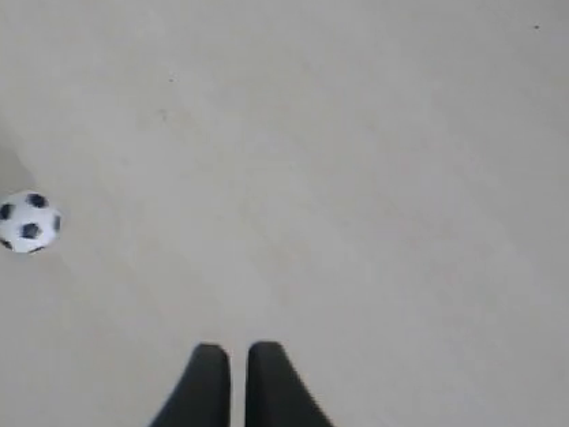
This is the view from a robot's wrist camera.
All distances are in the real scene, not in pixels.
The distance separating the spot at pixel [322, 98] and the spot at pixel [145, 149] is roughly 4.6 inches.
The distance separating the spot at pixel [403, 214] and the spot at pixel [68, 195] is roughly 8.0 inches.
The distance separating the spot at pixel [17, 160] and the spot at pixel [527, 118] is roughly 12.6 inches.
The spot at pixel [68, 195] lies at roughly 15.8 inches from the camera.
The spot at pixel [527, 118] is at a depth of 17.3 inches.
